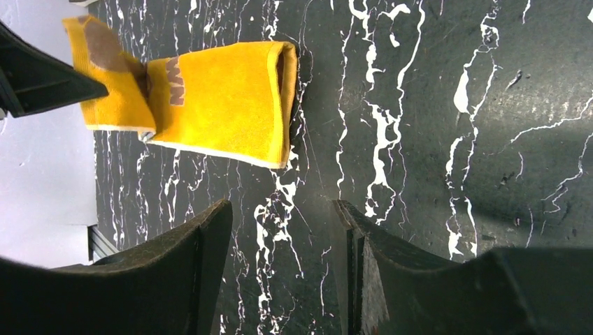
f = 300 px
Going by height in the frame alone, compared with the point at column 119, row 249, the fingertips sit higher.
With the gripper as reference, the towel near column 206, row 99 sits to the left.
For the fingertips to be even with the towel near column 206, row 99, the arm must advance 212 millimetres.
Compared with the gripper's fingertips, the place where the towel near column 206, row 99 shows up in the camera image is higher.
